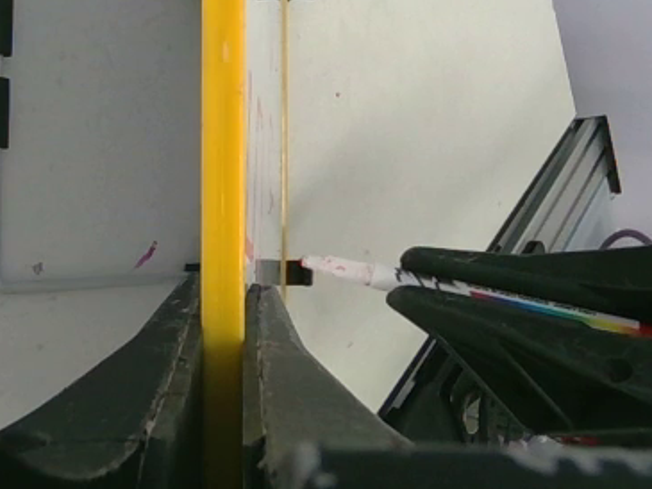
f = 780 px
Work out how far the spot at column 402, row 161 is from the camera's viewpoint. Answer: around 52.0 cm
What's the z-distance of the spot at column 136, row 306 from the camera? Answer: around 34.1 cm
The spot at column 490, row 295 — depth? Answer: around 28.0 cm
Report the point-to-point distance between the spot at column 338, row 282 and the spot at column 490, row 295. Answer: around 19.1 cm
Can you tell if the spot at column 315, row 336 is more than 30 cm away from the camera? Answer: yes
Need the closer of the spot at column 483, row 377 and the spot at column 338, row 282 to the camera. Answer: the spot at column 483, row 377
So how far away from us is the spot at column 474, row 166 in this picture? Answer: around 60.5 cm
